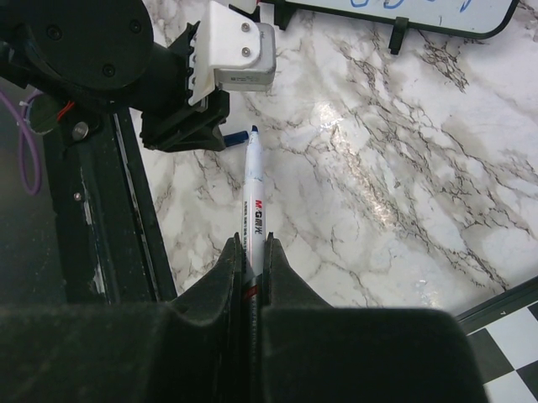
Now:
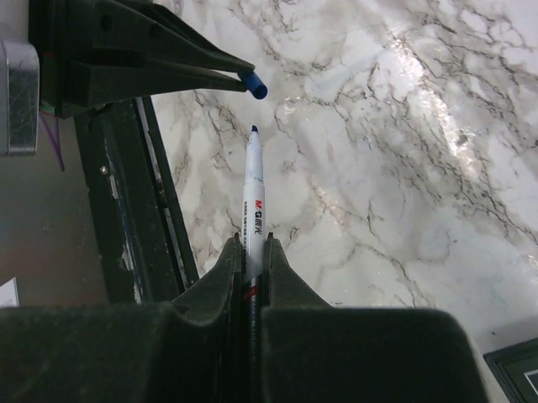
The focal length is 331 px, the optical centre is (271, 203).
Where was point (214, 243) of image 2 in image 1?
[195, 264]
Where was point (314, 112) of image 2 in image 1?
[288, 158]
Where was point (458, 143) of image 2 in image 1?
[394, 187]
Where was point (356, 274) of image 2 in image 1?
[322, 285]
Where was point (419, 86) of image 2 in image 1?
[367, 145]
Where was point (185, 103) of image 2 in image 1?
hidden
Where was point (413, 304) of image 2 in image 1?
[366, 306]
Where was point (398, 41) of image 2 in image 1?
[352, 113]
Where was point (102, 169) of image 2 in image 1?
[76, 195]
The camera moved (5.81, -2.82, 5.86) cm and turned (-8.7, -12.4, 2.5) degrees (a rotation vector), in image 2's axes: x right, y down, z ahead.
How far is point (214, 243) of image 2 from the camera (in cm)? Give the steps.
Same point in image 1: (195, 264)
Lens distortion: small
With the camera's turn undone = (195, 264) rotated by (8.7, 12.4, -2.5) degrees = (270, 214)
Shift in x = 270 - 214 = 56 px
Pixels from centre = 270 - 271 = -1 px
Depth = (focal length * move right - pixels from centre * move ahead) / shift = (331 * 5.81 - (-1) * 5.86) / 56 = (1923.11 - (-5.86)) / 56 = 1928.97 / 56 = 34.4 cm
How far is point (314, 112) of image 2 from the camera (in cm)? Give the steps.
Same point in image 1: (288, 158)
Lens distortion: small
With the camera's turn undone = (288, 158) rotated by (8.7, 12.4, -2.5) degrees = (360, 100)
Shift in x = 360 - 314 = 46 px
Pixels from centre = 360 - 271 = 89 px
Depth = (focal length * move right - pixels from centre * move ahead) / shift = (331 * 5.81 - 89 * 5.86) / 46 = (1923.11 - 521.54) / 46 = 1401.57 / 46 = 30.5 cm
